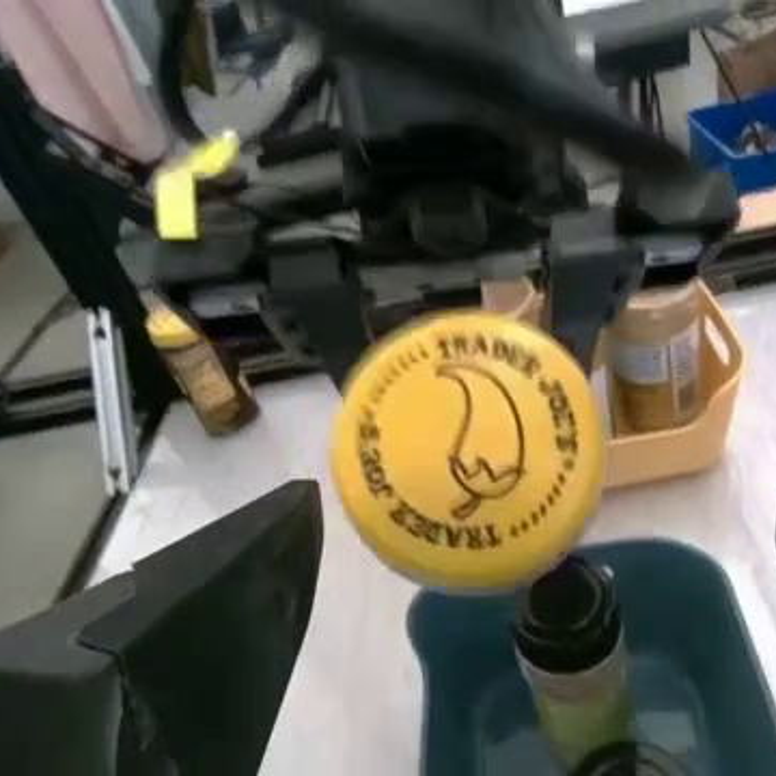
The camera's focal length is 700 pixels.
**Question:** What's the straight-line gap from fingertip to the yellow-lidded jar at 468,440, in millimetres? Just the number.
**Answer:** 23

